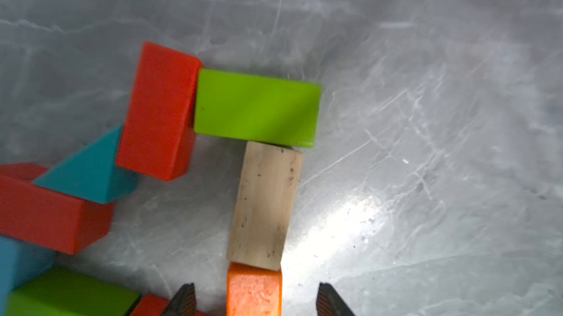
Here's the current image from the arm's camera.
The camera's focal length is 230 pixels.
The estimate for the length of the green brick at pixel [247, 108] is 6 cm.
